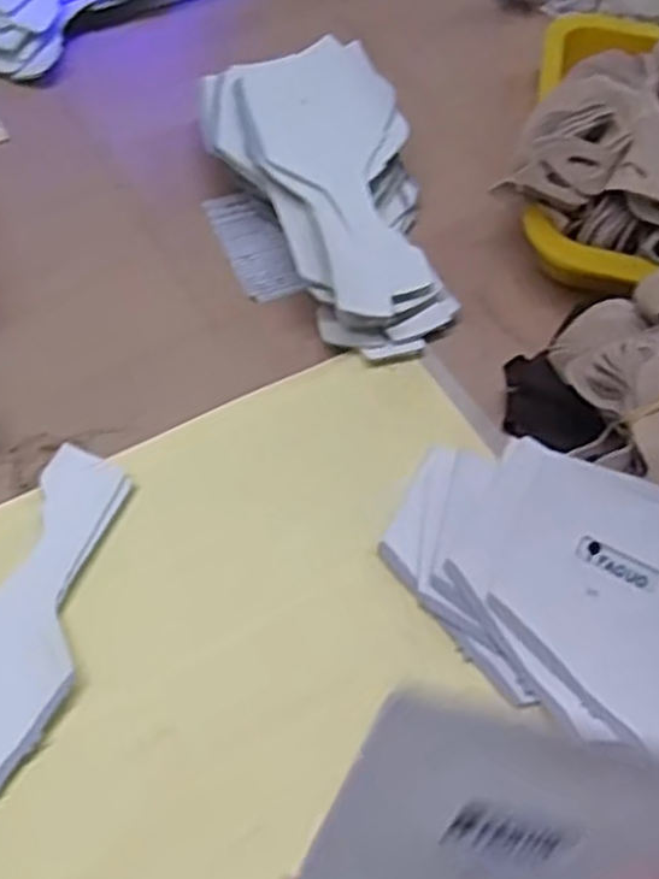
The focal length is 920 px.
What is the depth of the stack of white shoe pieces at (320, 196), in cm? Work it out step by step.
Edge pixels: (278, 57), (400, 359)
Actual size ≈ 19.6 cm
Apparent size = √((400 − 278)² + (359 − 57)²) = 326 px
Depth = focal length × actual size ÷ apparent size = 920 × 19.6 ÷ 326 = 55.3 cm
